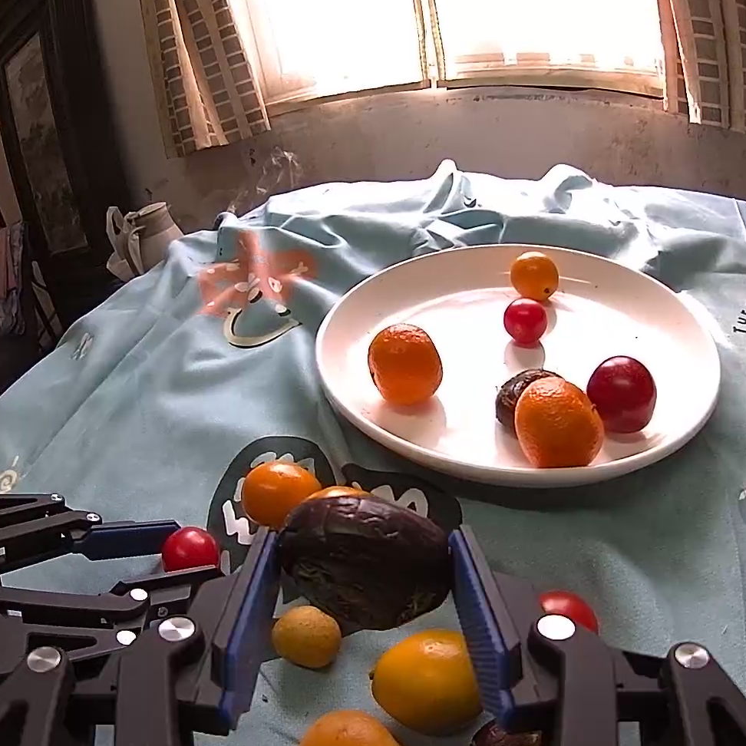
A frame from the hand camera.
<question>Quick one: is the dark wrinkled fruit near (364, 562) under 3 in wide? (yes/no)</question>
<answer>yes</answer>
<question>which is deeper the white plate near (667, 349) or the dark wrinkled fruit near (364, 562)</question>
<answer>That would be the white plate.</answer>
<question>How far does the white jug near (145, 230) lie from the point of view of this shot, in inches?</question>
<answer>Somewhere near 37.8 in.</answer>
